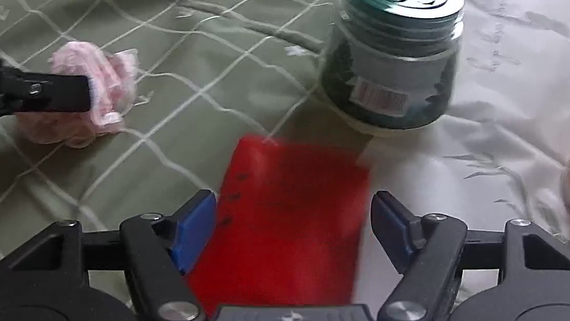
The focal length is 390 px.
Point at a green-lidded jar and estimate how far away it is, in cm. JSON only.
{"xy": [396, 63], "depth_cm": 18.6}
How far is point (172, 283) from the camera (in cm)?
6.4
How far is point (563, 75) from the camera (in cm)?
27.8
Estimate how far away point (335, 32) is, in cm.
20.5
